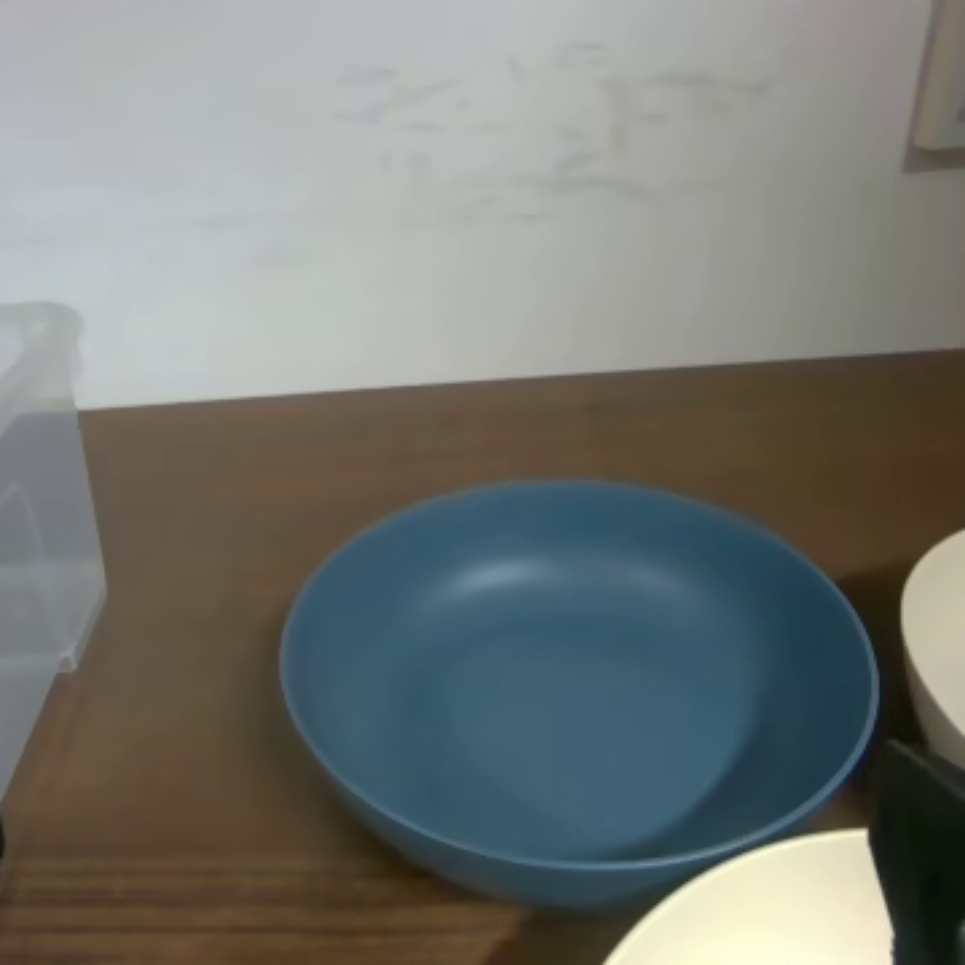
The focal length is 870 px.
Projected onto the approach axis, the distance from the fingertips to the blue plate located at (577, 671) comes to 0.212 m.
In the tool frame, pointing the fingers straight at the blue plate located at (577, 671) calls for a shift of 0.064 m right and 0.142 m down.
